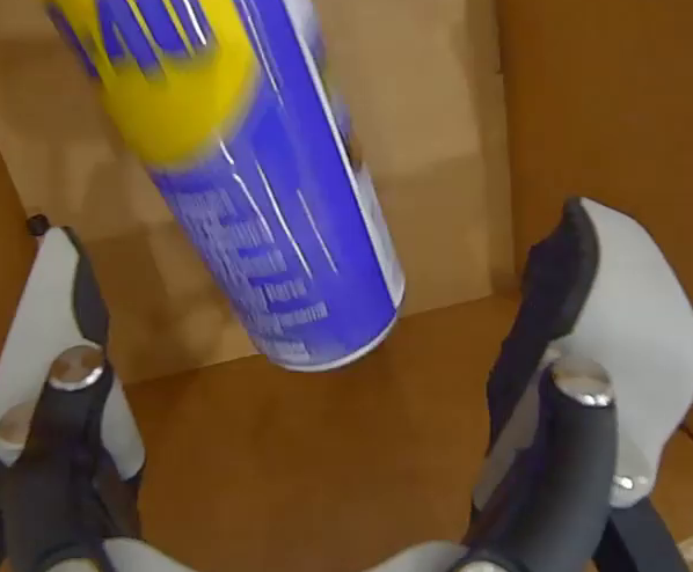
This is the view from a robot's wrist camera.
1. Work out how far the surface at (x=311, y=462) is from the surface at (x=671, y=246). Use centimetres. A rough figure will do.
About 15 centimetres
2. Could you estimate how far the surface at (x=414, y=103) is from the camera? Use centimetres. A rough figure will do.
About 24 centimetres
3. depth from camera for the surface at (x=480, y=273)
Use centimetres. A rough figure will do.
About 29 centimetres
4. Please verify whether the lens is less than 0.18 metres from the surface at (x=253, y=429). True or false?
False
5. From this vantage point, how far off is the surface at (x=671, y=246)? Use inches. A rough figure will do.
About 7 inches
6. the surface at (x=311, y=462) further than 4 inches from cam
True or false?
True
